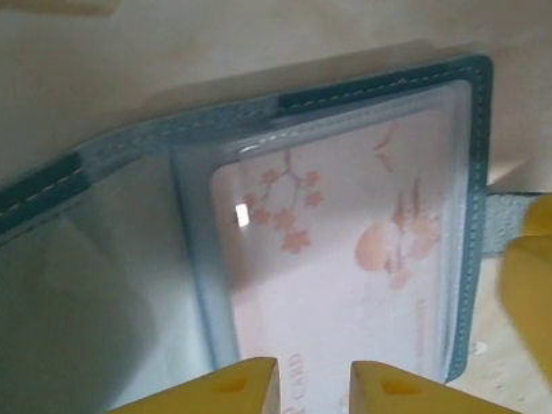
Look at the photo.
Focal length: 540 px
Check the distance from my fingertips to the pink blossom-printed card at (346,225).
1.4 in.
